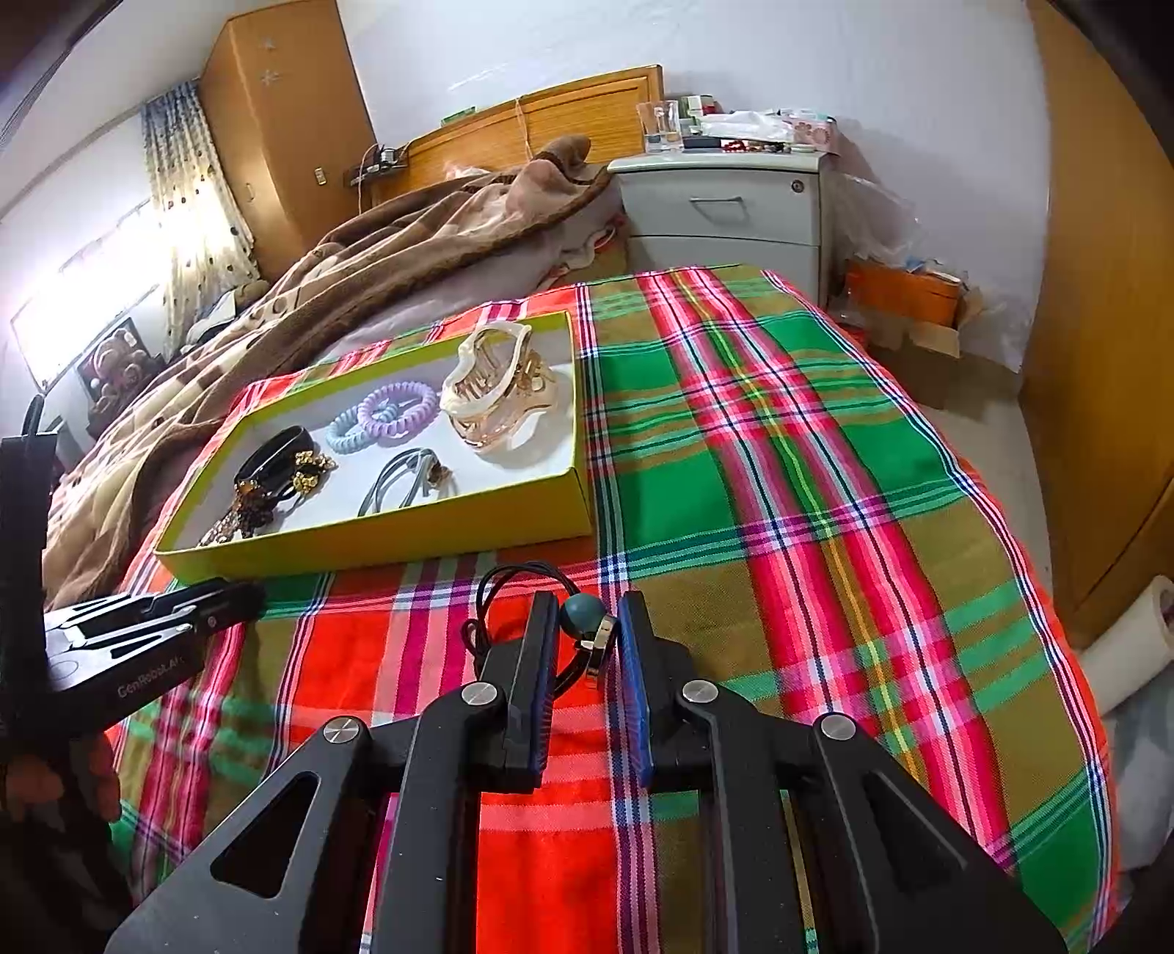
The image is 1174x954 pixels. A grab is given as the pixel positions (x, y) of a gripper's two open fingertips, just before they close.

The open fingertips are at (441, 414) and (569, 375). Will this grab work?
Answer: Yes

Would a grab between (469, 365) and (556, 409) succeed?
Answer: Yes

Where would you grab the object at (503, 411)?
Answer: [[445, 444], [542, 349]]

